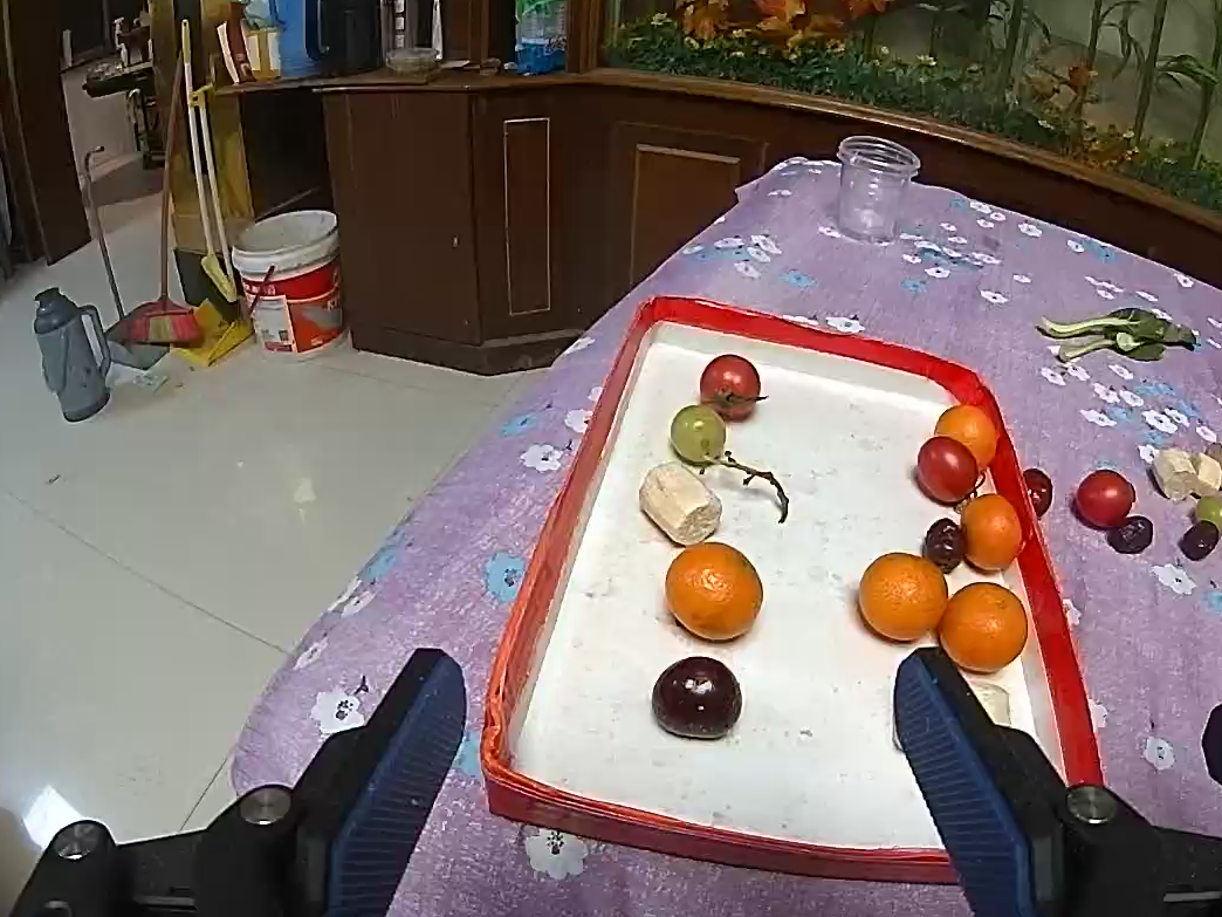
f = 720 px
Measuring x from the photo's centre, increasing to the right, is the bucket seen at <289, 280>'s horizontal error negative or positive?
Negative.
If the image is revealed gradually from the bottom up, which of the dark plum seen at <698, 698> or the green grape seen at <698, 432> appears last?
The green grape.
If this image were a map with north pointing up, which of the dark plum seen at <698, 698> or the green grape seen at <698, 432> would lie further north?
The green grape.
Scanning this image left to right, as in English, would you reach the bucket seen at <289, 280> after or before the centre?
Before.
